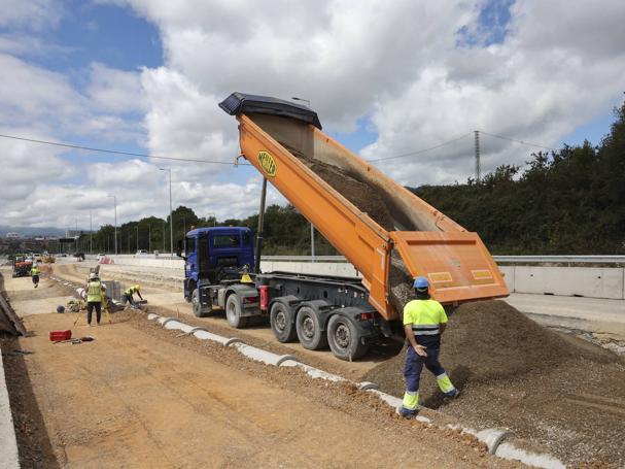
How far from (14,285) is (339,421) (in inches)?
1268

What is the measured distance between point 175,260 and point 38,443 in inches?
1230

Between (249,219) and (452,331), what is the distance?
5650 cm

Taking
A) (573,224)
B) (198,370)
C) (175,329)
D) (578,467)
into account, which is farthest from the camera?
(573,224)

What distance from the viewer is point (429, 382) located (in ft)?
18.3

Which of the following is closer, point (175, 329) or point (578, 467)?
point (578, 467)

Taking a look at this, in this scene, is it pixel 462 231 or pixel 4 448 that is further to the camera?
pixel 462 231

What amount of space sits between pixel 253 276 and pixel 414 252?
5756 mm

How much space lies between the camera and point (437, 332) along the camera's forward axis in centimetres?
498

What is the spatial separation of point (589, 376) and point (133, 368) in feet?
21.1

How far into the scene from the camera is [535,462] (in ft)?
12.5

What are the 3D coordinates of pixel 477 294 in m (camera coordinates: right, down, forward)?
(2.36, 0.85, 6.64)

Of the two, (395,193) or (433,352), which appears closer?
(433,352)

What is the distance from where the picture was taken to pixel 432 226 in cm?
787

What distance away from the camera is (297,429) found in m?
4.72

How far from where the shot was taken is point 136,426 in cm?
498

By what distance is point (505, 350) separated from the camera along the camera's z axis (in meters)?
5.73

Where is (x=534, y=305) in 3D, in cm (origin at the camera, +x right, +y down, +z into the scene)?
(543, 173, 1132)

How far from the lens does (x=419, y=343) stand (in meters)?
4.98

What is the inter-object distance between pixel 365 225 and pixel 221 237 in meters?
6.76

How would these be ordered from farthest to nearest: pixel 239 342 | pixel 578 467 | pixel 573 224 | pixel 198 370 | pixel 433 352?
pixel 573 224, pixel 239 342, pixel 198 370, pixel 433 352, pixel 578 467

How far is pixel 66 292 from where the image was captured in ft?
72.6

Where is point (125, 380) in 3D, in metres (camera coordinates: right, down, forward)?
(-2.67, 2.09, 6.67)
